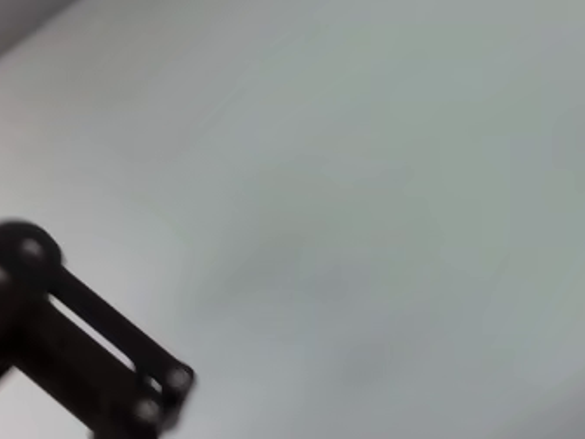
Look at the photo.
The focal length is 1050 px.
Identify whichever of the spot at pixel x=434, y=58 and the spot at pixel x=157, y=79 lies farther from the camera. From the camera's viewpoint, the farther of the spot at pixel x=434, y=58 and the spot at pixel x=157, y=79 is the spot at pixel x=157, y=79.
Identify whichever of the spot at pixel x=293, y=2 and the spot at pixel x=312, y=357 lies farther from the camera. From the camera's viewpoint, the farther of the spot at pixel x=293, y=2 and the spot at pixel x=312, y=357 is the spot at pixel x=293, y=2.
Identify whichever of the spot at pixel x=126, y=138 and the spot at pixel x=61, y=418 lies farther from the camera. From the camera's viewpoint, the farther of the spot at pixel x=126, y=138 and the spot at pixel x=61, y=418 is the spot at pixel x=126, y=138.
